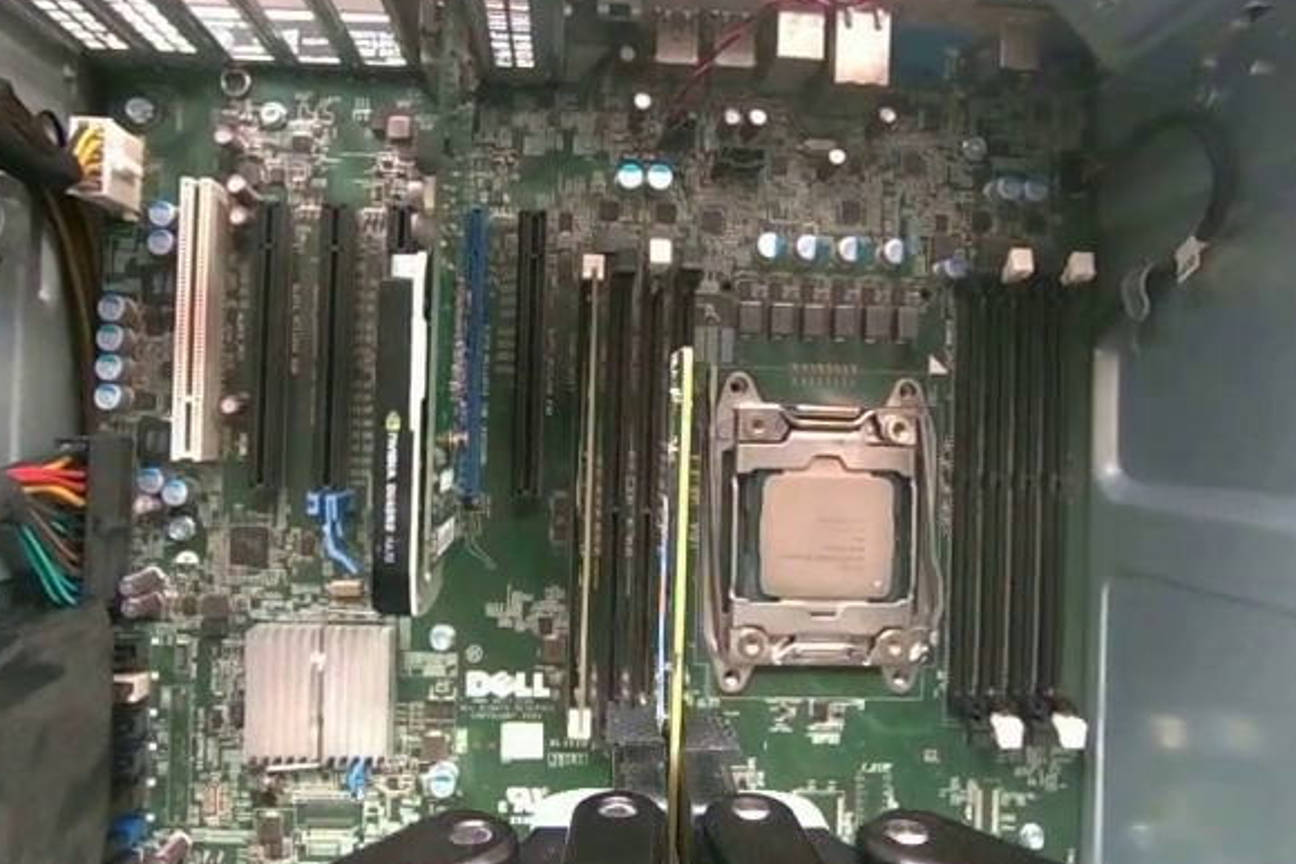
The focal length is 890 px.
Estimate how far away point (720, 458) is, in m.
0.286
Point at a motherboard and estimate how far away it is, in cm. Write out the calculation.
Pixel: (573, 409)
Edge pixels: (138, 501), (1077, 487)
Span in the image = √((1077 - 138)² + (501 - 487)²) = 939 px
Real span ≈ 30.0 cm
Distance = focal length × real span / span in the image = 890 × 30.0 / 939 = 28.4 cm
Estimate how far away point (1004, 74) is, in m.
0.280
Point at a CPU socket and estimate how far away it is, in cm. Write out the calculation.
Pixel: (821, 577)
Edge pixels: (821, 407), (821, 666)
Span in the image = 666 - 407 = 259 px
Real span ≈ 8.3 cm
Distance = focal length × real span / span in the image = 890 × 8.3 / 259 = 28.5 cm
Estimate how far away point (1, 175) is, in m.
0.235
